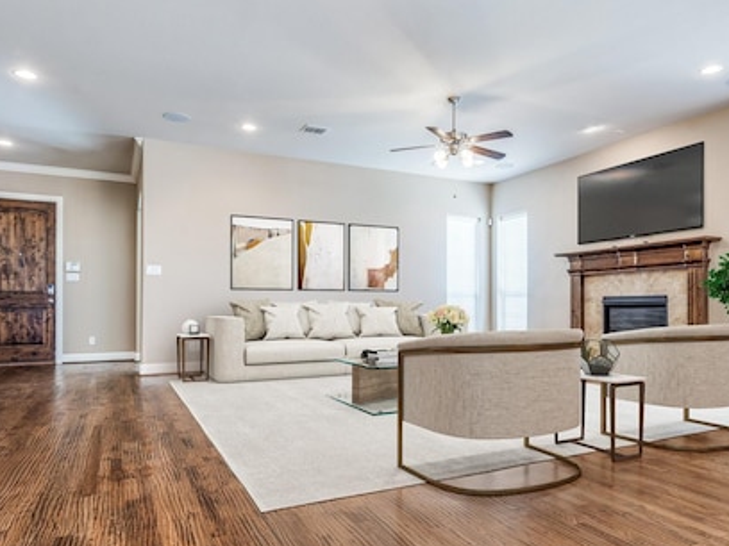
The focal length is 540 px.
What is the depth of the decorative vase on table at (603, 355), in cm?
315.2
